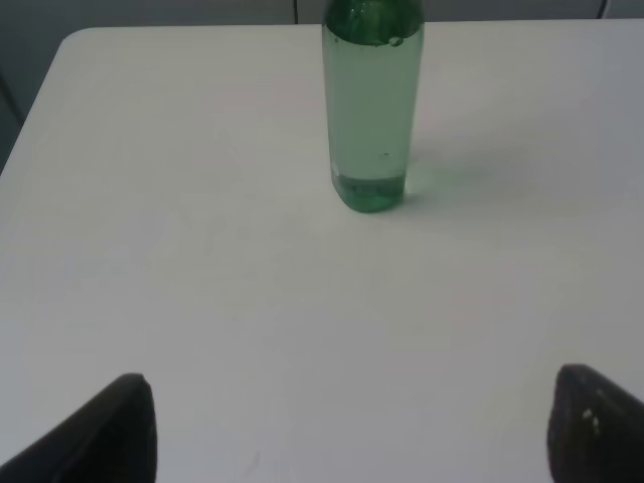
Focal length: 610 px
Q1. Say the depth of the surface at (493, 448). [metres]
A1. approximately 0.385 metres

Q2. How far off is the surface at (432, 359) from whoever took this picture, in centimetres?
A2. approximately 42.1 centimetres

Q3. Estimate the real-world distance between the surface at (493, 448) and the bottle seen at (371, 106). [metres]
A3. approximately 0.236 metres

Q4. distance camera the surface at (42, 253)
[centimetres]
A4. approximately 47.2 centimetres

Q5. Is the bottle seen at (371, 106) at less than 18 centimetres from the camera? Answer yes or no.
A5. no

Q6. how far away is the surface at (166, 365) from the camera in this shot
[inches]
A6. approximately 16.4 inches

